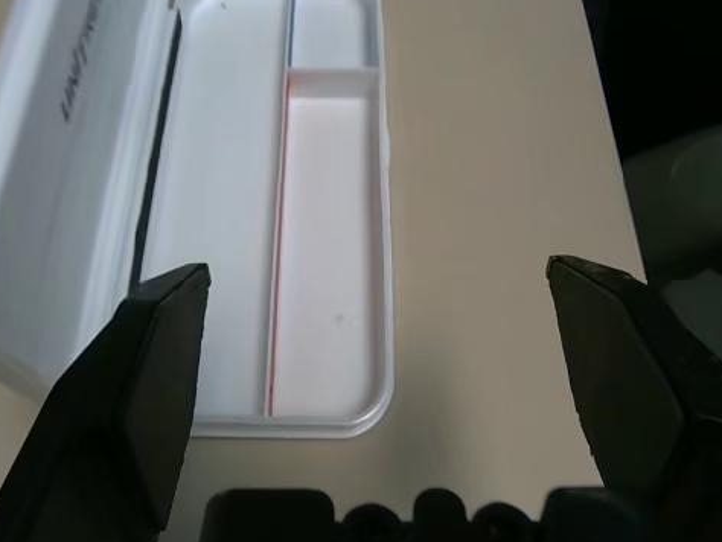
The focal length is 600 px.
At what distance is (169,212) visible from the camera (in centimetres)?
21.0

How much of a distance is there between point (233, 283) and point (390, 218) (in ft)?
0.204

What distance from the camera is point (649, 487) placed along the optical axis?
85mm

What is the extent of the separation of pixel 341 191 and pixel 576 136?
3.91 inches

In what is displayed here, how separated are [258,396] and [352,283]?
0.049 metres

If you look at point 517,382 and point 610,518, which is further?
point 517,382

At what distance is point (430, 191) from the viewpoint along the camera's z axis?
8.99 inches

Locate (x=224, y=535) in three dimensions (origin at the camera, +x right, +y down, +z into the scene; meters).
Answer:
(-0.014, 0.028, 0.062)

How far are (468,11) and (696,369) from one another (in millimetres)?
231

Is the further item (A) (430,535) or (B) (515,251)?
(B) (515,251)

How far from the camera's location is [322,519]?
0.064 m

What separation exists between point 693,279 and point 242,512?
0.413 meters

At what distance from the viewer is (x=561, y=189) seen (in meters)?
0.232

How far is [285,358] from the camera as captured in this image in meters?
0.192

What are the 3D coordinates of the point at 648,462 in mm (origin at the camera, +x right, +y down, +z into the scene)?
(40, 27, 86)

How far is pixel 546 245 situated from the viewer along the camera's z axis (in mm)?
221

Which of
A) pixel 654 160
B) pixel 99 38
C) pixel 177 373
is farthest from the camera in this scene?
pixel 654 160

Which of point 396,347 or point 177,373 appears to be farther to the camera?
point 396,347

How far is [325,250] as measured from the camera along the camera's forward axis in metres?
0.210

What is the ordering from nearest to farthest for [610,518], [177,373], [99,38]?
1. [610,518]
2. [177,373]
3. [99,38]

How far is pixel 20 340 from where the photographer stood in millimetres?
125

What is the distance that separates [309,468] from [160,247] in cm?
8.9

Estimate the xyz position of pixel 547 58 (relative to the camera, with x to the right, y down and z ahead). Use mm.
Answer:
(81, -93, 263)
